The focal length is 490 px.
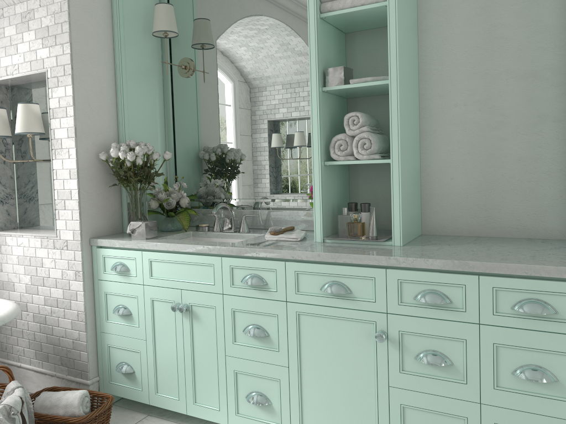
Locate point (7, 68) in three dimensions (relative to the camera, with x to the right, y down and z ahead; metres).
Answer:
(-1.92, -0.86, 3.42)

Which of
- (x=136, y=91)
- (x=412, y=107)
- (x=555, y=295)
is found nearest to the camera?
(x=555, y=295)

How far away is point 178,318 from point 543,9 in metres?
2.64

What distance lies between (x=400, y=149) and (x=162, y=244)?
4.88 ft

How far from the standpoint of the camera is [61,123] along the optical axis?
10.5 ft

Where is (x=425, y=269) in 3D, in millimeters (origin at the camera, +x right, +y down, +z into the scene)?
(655, 359, 2244)

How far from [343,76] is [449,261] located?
3.77ft

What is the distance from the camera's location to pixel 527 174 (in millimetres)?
2633

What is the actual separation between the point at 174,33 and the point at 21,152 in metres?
1.47

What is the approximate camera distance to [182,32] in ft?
12.0

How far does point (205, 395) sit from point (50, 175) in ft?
6.32

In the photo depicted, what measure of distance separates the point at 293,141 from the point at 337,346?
1.41 m

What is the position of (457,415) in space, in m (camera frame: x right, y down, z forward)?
(0.78, 1.00, 2.18)

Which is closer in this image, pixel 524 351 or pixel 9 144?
pixel 524 351

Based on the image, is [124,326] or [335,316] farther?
[124,326]

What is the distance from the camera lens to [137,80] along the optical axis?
3540 millimetres

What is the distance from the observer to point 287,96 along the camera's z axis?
10.8 feet

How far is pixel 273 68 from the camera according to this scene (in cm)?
332

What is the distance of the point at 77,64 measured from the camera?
3.15 meters

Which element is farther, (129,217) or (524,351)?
(129,217)

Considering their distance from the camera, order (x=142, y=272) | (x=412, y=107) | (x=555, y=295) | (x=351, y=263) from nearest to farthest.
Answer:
(x=555, y=295)
(x=351, y=263)
(x=412, y=107)
(x=142, y=272)

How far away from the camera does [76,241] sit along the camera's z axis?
3.19 m

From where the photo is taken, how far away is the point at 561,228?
2.57 m
